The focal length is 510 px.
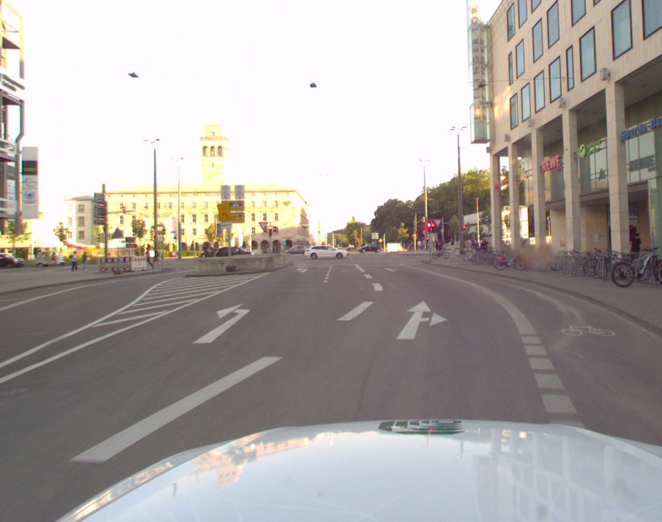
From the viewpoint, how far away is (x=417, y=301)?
1208cm

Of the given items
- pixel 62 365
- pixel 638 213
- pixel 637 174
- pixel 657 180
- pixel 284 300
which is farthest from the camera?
pixel 638 213

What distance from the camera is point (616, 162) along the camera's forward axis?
2256 cm

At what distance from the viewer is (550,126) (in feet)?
104

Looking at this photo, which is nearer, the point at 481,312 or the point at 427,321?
the point at 427,321

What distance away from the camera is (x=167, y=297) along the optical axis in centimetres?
1488

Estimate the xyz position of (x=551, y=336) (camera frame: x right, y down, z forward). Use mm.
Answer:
(3258, 1101, 7032)

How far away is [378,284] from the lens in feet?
56.7

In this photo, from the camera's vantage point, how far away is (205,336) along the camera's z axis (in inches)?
320

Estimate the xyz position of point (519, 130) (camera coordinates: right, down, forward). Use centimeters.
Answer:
(1432, -965, 3562)

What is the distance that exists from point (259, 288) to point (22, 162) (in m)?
30.6

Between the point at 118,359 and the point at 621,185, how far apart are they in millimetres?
23478

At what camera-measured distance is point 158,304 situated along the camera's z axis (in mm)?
13195

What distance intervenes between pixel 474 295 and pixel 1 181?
39.9 meters

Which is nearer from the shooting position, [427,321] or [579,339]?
[579,339]

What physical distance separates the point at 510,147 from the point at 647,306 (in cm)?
3170

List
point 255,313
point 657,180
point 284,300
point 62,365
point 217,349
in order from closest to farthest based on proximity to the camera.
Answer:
point 62,365 < point 217,349 < point 255,313 < point 284,300 < point 657,180

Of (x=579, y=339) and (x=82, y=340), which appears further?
(x=82, y=340)

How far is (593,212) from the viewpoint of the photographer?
37474 mm

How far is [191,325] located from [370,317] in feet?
10.3

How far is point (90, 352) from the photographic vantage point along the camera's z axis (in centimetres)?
726

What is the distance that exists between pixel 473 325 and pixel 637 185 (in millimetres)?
24483

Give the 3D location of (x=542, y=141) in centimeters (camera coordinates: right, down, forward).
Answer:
(1660, -918, 3659)
